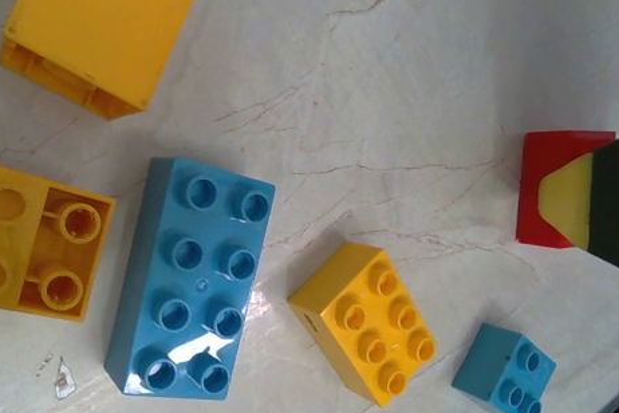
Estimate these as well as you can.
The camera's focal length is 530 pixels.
When pixel columns are numbered from the right, which object has the smaller column index, the blue lego located at (204, 213) or the yellow brick located at (355, 307)?
Answer:
the yellow brick
Suppose someone rolled the red lego located at (549, 150) directly at the blue lego located at (204, 213). Would it head toward the right or left of the photo?
Answer:
left
Should I tell a person facing the camera to turn to their left from the red lego located at (549, 150) to find the yellow brick located at (355, 307)?
Answer:
no
Trimming the image from the top edge downward, which of the yellow brick located at (355, 307) or the red lego located at (549, 150) stays visible longer?
Answer:
the yellow brick
In a coordinate system for this image where y increases upward, would the yellow brick located at (355, 307) get a lower y value than the red lego located at (549, 150)?
Answer:
yes
